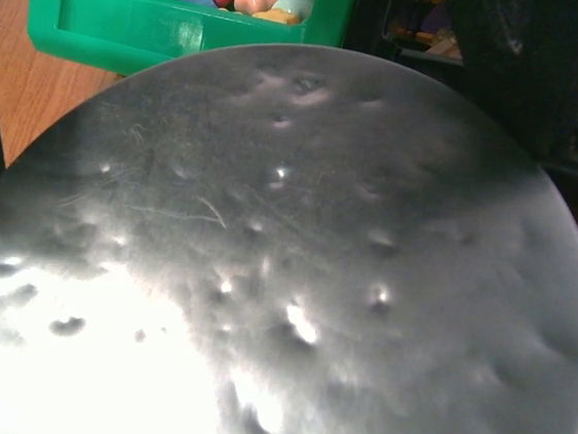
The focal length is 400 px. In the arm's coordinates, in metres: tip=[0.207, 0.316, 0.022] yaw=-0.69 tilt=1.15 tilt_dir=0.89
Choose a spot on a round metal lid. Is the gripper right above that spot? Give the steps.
Round metal lid: at (271, 245)
Spot straight below the gripper: (268, 341)
Offset right in the image ≈ 0.002 m
Offset up in the image ≈ -0.007 m (as if seen from straight overhead; perspective puts the point's pixel above the landing spot)
Image right, in the arm's axes = (cos(yaw), sin(yaw)) = (cos(-0.69), sin(-0.69)) = (0.771, -0.637)
Image up, in the arm's axes = (-sin(yaw), cos(yaw)) = (0.637, 0.771)
Move = offset right × image right + offset up × image up = 0.002 × (0.771, -0.637) + (-0.007) × (0.637, 0.771) = (-0.003, -0.007) m
New position = tip + move = (0.207, 0.316) + (-0.003, -0.007) = (0.204, 0.309) m
Length of the move = √((-0.003)² + (-0.007)²) = 0.008 m
Lined up (within 0.02 m)? 0.008 < 0.02, so yes
